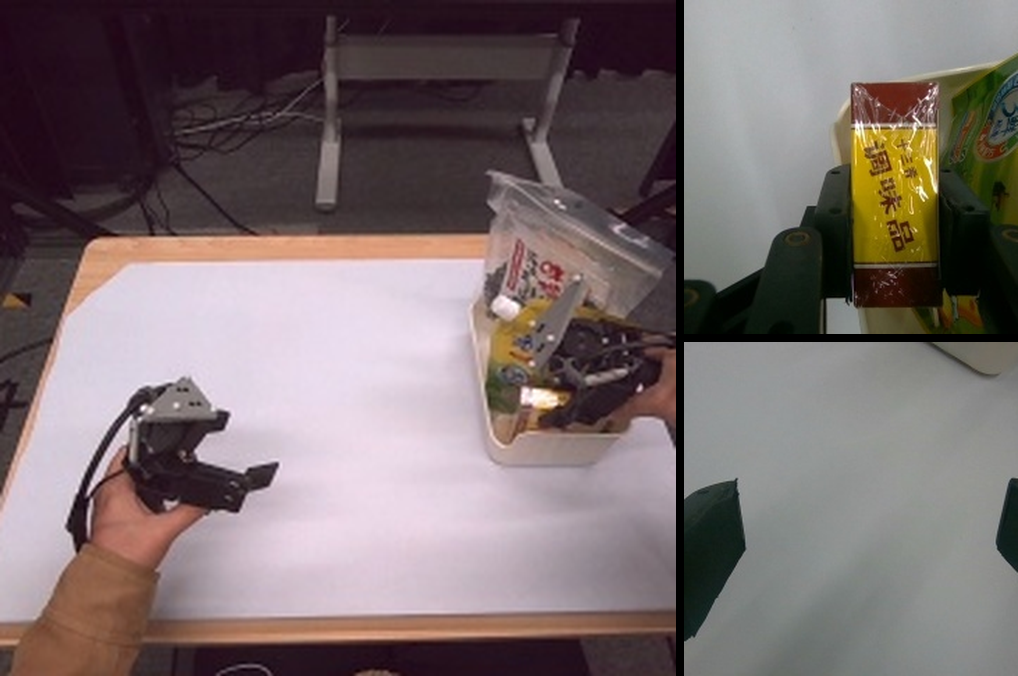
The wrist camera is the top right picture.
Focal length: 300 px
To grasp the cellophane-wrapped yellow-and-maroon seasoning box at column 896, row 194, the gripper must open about 2.4 centimetres.
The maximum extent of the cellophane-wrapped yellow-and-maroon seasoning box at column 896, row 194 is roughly 6.2 centimetres.
